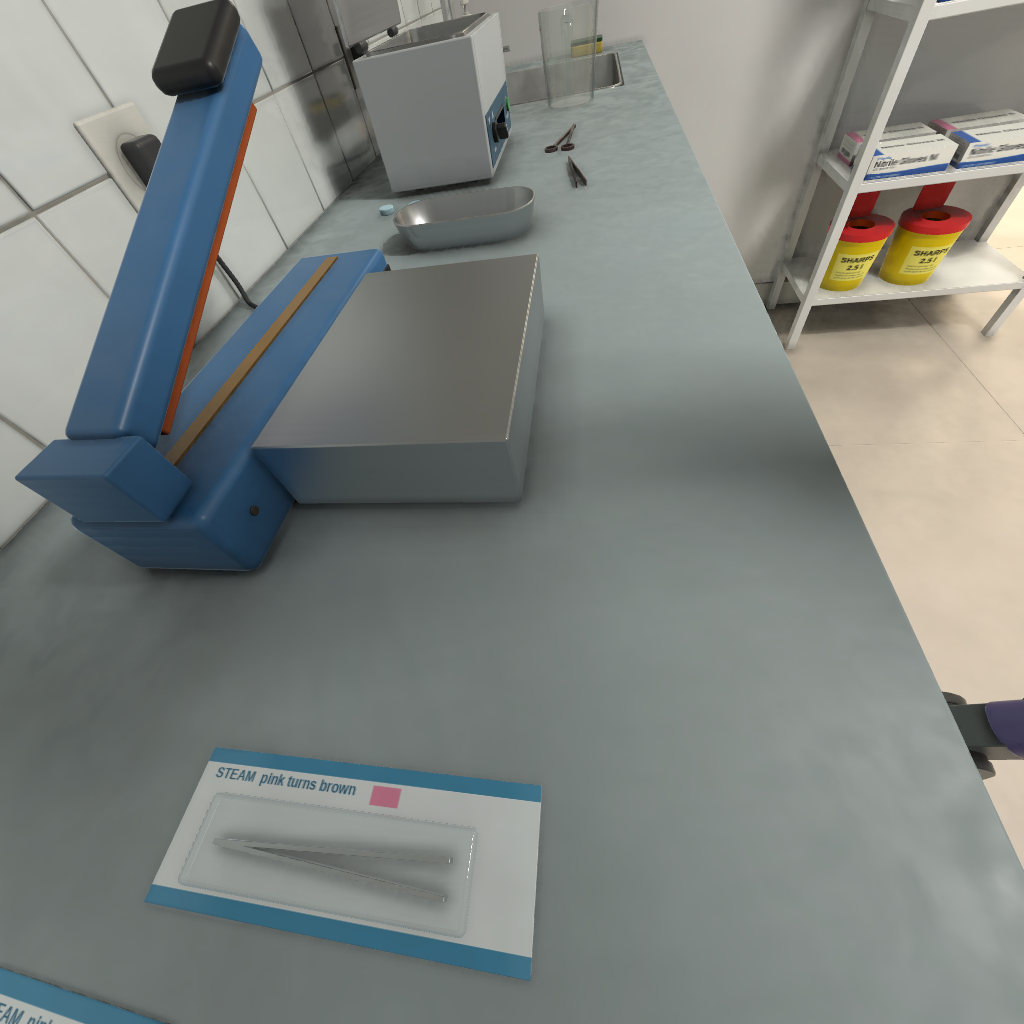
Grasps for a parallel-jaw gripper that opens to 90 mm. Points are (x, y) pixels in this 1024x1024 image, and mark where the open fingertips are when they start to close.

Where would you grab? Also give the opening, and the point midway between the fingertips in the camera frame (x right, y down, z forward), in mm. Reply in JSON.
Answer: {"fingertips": [[312, 909], [340, 813]], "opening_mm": 32, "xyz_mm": [-80, 150, 185]}

